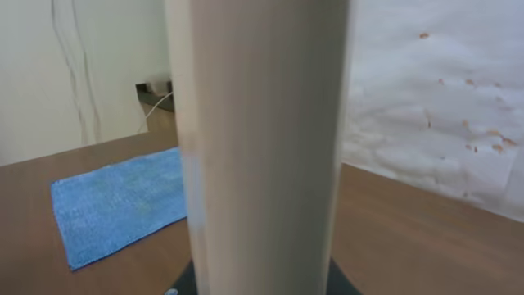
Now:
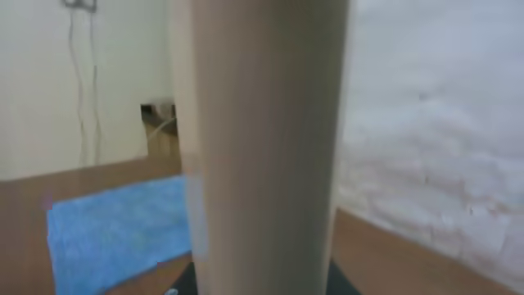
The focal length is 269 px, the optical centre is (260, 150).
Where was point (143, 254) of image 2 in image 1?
[148, 218]
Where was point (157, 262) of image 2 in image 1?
[163, 225]
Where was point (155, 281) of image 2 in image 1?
[161, 241]
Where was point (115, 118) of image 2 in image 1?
[111, 100]
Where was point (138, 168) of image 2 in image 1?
[138, 143]
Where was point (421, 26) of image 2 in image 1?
out of view
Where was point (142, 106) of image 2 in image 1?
[137, 85]
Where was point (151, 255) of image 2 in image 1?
[156, 219]
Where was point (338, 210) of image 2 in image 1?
[343, 164]
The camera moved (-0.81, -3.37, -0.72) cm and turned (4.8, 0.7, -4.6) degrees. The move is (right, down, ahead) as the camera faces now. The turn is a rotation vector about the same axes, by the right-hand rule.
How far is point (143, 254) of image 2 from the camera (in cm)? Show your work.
In image 1: (148, 218)
Lens distortion: small
Corrected for the turn = (148, 218) rotated by (-4.8, -0.7, 4.6) degrees = (135, 233)
Disparity in y = 233 - 254 = -21 px
Pixels from centre = 233 - 150 = 83 px
Depth = (focal length · move down - pixels from centre · move ahead) / disparity = (269 · (-3.37) - 83 · (-0.72)) / (-21) = (-906.53 - (-59.76)) / (-21) = -846.77 / (-21) = 40.3 cm
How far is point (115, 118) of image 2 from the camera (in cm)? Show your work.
In image 1: (111, 100)
Lens distortion: small
Corrected for the turn = (111, 100) rotated by (-4.8, -0.7, 4.6) degrees = (112, 111)
Disparity in y = 111 - 118 = -7 px, too small to triangulate
Depth by eye ≈ 129.8 cm
